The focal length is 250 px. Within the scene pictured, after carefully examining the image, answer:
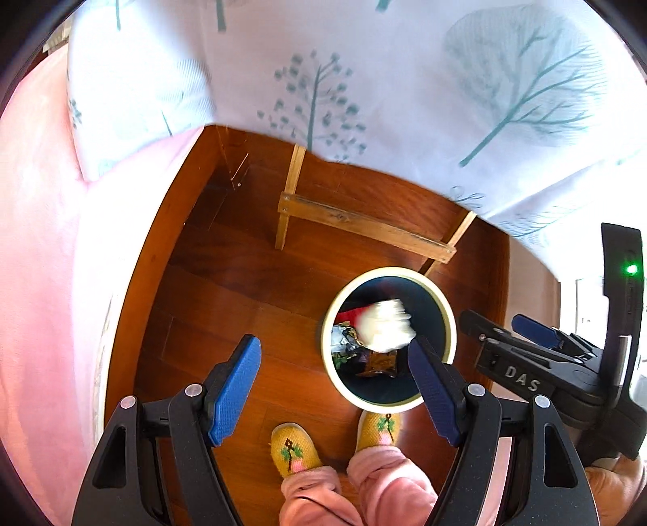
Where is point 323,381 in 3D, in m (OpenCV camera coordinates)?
(-0.027, 0.264, 0.596)

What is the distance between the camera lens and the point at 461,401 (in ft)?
0.22

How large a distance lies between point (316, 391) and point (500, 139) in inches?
24.52

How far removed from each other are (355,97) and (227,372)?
0.496 ft

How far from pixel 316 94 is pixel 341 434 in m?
0.70

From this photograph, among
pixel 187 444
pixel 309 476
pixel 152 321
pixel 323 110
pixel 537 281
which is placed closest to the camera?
pixel 187 444

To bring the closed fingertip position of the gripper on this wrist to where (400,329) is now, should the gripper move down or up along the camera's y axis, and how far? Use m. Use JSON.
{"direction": "down", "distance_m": 0.068}

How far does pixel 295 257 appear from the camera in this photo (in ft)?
2.12

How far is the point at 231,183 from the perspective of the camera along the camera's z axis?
0.61 metres

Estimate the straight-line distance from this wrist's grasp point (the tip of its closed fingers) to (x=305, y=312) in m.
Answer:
0.50

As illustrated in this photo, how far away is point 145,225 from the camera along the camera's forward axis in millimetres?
256

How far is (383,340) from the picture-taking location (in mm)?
471

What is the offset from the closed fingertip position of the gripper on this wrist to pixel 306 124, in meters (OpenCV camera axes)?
(-0.019, -0.139, 0.013)

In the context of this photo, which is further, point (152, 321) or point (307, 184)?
point (307, 184)

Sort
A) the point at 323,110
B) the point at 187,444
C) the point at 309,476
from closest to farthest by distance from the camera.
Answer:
1. the point at 187,444
2. the point at 323,110
3. the point at 309,476

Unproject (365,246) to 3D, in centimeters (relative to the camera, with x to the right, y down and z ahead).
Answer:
(8.9, -9.2, 70.4)

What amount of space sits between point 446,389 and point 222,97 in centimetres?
20.7

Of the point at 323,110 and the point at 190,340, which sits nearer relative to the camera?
the point at 323,110

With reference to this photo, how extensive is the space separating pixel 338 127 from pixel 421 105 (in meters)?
0.06

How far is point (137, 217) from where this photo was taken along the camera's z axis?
9.00 inches

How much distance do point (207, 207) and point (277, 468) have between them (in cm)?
71.3

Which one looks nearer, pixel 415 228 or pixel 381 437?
pixel 381 437

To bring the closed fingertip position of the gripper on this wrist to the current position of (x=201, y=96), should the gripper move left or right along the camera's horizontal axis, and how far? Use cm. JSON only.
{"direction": "left", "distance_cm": 9.2}

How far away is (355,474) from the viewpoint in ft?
1.52

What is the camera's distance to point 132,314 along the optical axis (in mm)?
297

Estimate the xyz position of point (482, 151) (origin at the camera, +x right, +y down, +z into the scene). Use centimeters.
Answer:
(9.5, -8.1, 12.3)

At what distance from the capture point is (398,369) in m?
0.52
